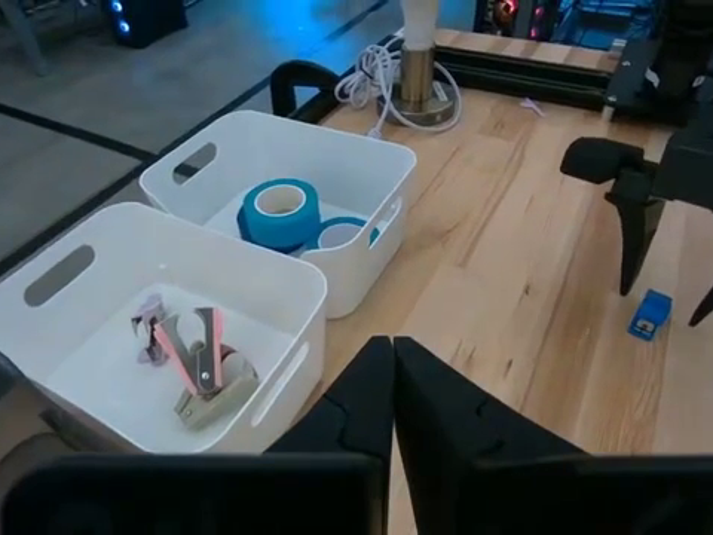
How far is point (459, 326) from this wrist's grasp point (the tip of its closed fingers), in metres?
0.26

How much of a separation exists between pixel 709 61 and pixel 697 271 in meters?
0.27

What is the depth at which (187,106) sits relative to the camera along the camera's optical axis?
247.9 cm

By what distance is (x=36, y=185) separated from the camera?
2025 millimetres

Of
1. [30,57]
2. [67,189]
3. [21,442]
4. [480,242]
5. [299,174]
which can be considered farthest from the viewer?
[30,57]

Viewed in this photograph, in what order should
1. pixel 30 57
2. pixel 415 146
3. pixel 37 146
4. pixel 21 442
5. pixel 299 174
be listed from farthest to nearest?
pixel 30 57 > pixel 37 146 > pixel 415 146 > pixel 299 174 > pixel 21 442

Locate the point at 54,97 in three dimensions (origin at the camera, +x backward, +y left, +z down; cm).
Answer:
(-265.9, 169.7, -95.4)

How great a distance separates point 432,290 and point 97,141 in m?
2.36

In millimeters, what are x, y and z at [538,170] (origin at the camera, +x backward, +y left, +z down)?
(-501, -188, -101)

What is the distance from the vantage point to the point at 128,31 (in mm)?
3050

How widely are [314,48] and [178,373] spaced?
2.98 m

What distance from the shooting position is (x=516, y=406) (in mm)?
314

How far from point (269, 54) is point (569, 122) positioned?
8.875ft

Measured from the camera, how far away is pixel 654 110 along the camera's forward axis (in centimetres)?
54.1

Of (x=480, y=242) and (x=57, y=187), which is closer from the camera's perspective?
(x=480, y=242)

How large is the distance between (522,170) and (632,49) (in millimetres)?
299

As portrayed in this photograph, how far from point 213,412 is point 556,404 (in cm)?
22.1

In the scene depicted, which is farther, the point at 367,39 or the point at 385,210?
the point at 367,39

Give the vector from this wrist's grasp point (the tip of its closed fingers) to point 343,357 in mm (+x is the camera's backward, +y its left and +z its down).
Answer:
(-237, 18, 45)

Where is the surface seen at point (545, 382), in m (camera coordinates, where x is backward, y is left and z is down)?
(-0.324, -0.127, 0.078)

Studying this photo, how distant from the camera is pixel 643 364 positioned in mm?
330

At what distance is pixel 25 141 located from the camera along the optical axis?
7.585 ft

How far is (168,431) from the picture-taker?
11.93 inches

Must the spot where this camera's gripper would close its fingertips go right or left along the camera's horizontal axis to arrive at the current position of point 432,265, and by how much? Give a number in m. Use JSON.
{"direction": "right", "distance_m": 0.056}

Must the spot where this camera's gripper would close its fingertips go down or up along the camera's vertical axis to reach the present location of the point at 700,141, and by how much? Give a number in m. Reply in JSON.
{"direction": "up", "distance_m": 0.087}

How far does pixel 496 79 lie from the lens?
62.3 centimetres

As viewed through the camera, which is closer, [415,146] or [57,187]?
[415,146]
